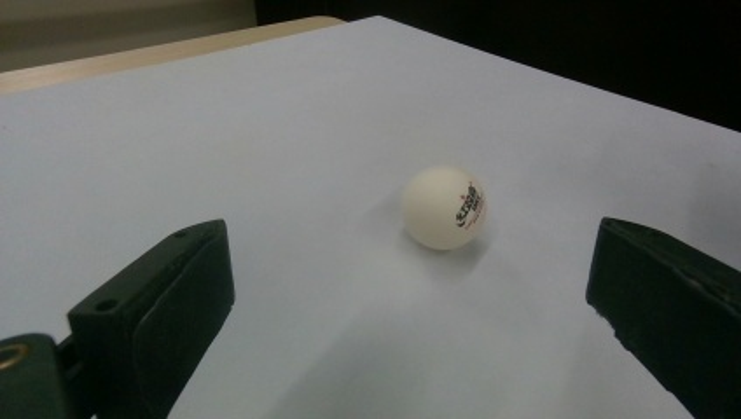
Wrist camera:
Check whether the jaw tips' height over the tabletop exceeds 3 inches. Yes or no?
no
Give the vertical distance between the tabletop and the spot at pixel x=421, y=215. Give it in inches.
1.0 inches
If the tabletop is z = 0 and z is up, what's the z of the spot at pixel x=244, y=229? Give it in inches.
0.0 inches
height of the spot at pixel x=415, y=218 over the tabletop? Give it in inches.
0.9 inches
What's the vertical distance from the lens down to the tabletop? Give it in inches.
5.4 inches
